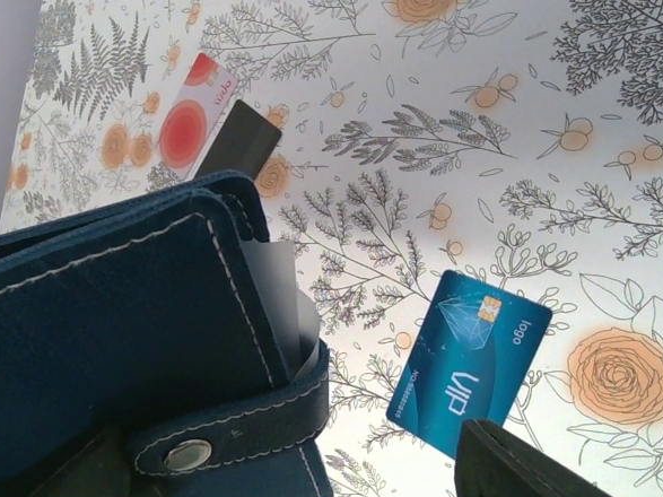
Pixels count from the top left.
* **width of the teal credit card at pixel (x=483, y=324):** 5.3 cm
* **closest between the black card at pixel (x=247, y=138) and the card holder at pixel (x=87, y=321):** the card holder
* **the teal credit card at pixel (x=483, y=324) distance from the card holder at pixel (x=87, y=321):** 20.4 cm
